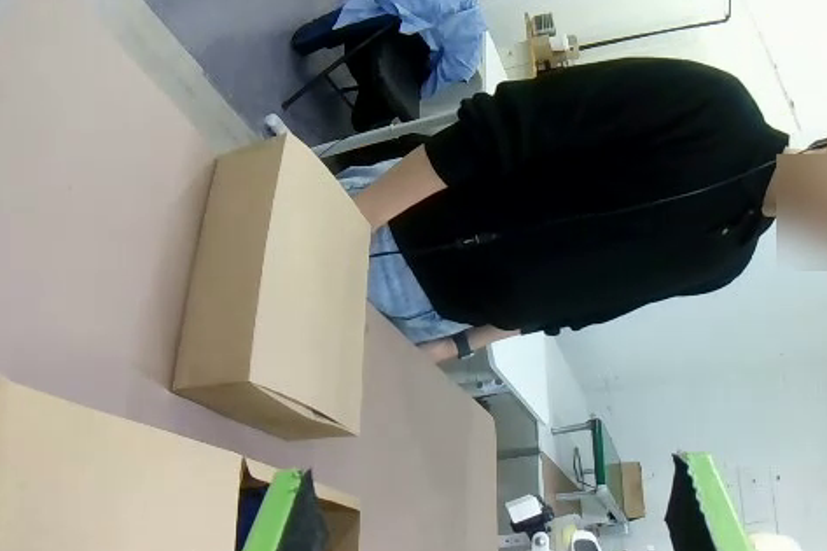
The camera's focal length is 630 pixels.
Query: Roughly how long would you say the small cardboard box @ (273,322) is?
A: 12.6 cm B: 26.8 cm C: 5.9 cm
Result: B
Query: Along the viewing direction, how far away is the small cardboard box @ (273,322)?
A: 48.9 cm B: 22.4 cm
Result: A
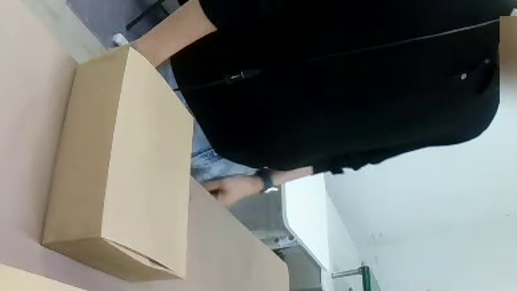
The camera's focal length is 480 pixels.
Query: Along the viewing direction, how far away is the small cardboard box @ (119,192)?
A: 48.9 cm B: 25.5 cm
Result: A
